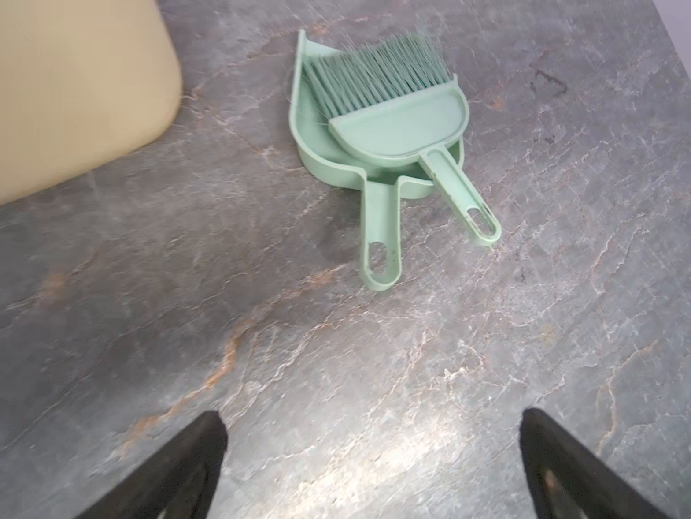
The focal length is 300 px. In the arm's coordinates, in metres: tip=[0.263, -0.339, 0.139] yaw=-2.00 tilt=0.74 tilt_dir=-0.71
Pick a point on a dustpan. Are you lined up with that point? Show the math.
Dustpan: at (385, 184)
Going straight down, the gripper lands at: (319, 379)
Gap right in the image ≈ 0.043 m
Gap up in the image ≈ 0.134 m
Image right, in the arm's axes = (cos(yaw), sin(yaw)) = (cos(-2.00), sin(-2.00)) = (-0.416, -0.909)
Image up, in the arm's axes = (-sin(yaw), cos(yaw)) = (0.909, -0.416)
Move = gap right × image right + gap up × image up = 0.043 × (-0.416, -0.909) + 0.134 × (0.909, -0.416) = (0.104, -0.095) m
Target = tip + move = (0.263, -0.339) + (0.104, -0.095) = (0.367, -0.434) m
Length of the move = √(0.104² + (-0.095)²) = 0.141 m
Lined up (within 0.02 m)? 0.141 ≥ 0.02, so no
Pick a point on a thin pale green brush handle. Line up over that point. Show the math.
Thin pale green brush handle: at (452, 182)
Going straight down, the gripper lands at: (319, 379)
Gap right in the image ≈ 0.091 m
Gap up in the image ≈ 0.132 m
Image right, in the arm's axes = (cos(yaw), sin(yaw)) = (cos(-2.00), sin(-2.00)) = (-0.416, -0.909)
Image up, in the arm's axes = (-sin(yaw), cos(yaw)) = (0.909, -0.416)
Move = gap right × image right + gap up × image up = 0.091 × (-0.416, -0.909) + 0.132 × (0.909, -0.416) = (0.082, -0.138) m
Target = tip + move = (0.263, -0.339) + (0.082, -0.138) = (0.345, -0.477) m
Length of the move = √(0.082² + (-0.138)²) = 0.161 m
Lined up to begin with (within 0.02 m)? 0.161 ≥ 0.02, so no
